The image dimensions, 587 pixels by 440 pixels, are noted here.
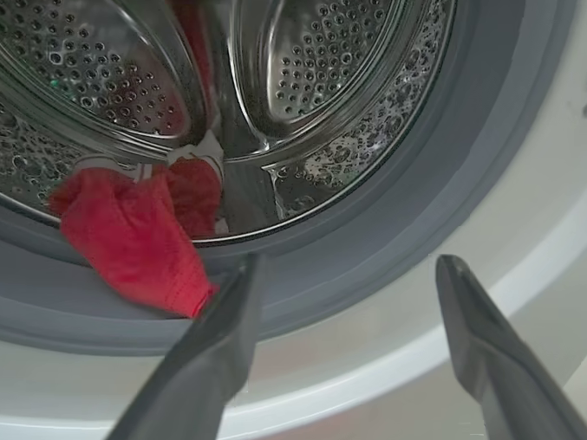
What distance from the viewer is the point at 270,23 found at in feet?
1.446

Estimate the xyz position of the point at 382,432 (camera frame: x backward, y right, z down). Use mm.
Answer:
(-319, 67, 159)

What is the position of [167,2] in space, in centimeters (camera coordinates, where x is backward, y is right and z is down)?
(-45.4, -13.0, -22.7)

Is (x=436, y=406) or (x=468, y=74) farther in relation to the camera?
(x=436, y=406)

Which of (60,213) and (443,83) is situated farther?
(60,213)

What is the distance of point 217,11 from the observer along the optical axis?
1.465 ft

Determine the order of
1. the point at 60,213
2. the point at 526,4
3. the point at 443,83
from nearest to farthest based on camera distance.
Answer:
the point at 526,4
the point at 443,83
the point at 60,213

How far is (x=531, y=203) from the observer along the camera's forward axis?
21.5 cm

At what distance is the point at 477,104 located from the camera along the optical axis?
181mm

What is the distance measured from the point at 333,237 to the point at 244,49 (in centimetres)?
30.5

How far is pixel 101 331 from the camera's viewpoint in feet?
0.756

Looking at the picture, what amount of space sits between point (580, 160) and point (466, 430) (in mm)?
262

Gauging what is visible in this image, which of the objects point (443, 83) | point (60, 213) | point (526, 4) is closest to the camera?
point (526, 4)

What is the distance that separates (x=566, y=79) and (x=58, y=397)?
0.307 meters

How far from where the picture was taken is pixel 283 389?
0.936ft

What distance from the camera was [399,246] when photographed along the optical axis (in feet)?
0.713

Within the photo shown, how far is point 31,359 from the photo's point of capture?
236 mm

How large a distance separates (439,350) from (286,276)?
114 mm

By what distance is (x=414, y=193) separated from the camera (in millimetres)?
216

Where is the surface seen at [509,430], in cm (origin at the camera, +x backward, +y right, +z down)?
(-5.9, 3.1, 3.0)

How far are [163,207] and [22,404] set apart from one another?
12.8 centimetres

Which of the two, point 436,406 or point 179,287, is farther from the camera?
point 436,406

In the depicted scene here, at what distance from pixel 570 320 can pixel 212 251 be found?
0.240 m
